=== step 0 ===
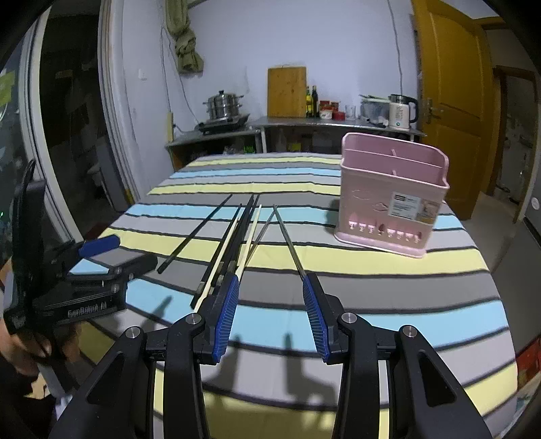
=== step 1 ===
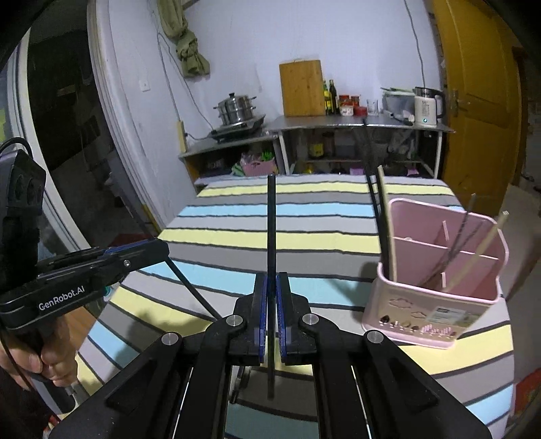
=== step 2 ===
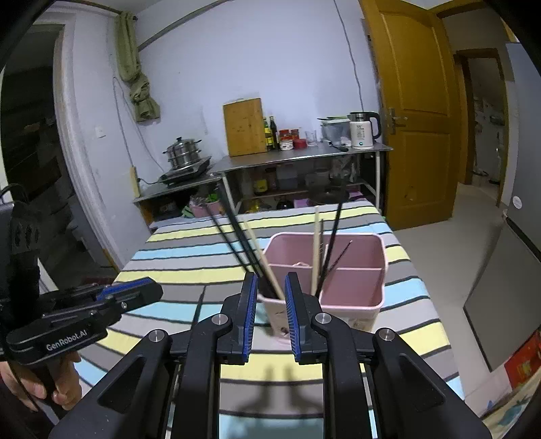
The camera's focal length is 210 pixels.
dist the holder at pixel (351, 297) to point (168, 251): 1.7ft.
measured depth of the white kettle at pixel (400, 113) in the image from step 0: 3.1ft.
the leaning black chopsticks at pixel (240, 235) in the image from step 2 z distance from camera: 0.7ft.
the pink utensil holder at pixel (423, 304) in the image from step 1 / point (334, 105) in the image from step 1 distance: 4.9ft.
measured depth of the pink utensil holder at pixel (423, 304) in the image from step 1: 0.5ft.
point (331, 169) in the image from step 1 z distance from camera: 5.1ft.
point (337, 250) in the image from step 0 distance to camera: 0.9ft.
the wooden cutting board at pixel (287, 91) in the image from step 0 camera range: 4.5ft.
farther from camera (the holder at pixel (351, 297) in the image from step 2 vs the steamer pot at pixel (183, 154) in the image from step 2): The steamer pot.
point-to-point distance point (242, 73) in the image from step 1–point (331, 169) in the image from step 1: 3.5ft.
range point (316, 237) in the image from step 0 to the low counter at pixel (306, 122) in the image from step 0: 3.8ft.
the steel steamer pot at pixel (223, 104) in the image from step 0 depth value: 4.2ft.
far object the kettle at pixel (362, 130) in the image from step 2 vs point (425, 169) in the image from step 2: Point (425, 169) in the image from step 2.
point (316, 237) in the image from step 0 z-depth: 1.0ft.
